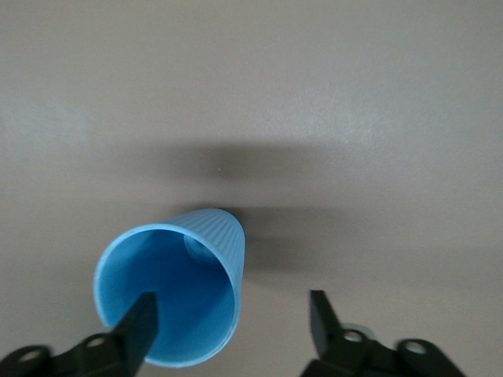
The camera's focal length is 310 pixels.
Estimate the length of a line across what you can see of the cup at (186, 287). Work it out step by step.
Physical span ~ 8.2 cm
Edges: (94, 287), (240, 287)
Span in the image = 240 - 94 = 146 px
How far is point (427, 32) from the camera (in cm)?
22.9
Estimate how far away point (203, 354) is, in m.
0.163
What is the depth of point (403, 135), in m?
0.242
